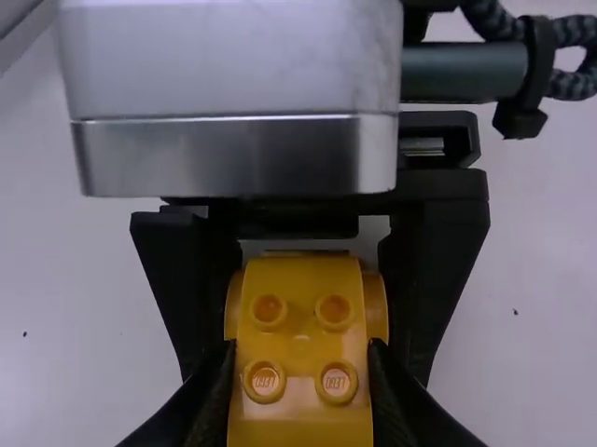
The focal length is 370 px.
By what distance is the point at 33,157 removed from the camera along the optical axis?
0.220 meters

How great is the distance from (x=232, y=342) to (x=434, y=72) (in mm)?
72

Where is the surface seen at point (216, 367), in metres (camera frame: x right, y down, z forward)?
(-0.018, 0.030, 0.078)

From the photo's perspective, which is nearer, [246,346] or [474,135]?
[246,346]

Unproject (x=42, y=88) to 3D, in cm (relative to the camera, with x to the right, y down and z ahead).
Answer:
(-18.8, -10.1, 26.4)

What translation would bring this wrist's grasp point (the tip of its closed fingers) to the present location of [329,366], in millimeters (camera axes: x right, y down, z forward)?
(6, -4, -13)

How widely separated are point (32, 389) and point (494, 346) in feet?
0.591

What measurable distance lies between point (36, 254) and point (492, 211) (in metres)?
0.225

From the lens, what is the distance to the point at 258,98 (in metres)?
0.046

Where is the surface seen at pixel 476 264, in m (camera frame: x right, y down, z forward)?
(0.079, 0.016, 0.163)

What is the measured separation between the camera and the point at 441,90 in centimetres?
6.7

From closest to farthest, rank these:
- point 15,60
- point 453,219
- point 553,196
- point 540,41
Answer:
point 540,41 → point 453,219 → point 553,196 → point 15,60

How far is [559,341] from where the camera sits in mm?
141

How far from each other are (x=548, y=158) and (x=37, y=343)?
264 mm

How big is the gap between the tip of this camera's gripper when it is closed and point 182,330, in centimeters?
3.9

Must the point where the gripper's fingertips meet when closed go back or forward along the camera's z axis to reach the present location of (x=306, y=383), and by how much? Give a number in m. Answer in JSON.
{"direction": "back", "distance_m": 0.025}

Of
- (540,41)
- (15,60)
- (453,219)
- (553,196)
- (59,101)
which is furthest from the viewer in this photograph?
(15,60)

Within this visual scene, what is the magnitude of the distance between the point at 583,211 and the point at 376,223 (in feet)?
0.333

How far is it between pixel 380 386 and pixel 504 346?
0.302ft

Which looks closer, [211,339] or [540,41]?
[540,41]

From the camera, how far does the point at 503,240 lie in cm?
16.9

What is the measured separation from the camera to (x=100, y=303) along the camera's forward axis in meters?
0.161

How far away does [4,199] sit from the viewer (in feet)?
0.658

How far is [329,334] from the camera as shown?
0.086 m

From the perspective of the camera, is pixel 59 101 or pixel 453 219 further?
pixel 59 101

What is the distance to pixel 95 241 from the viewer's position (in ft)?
0.593

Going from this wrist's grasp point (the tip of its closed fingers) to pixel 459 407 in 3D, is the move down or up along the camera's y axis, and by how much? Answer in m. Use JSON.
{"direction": "down", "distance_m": 0.029}
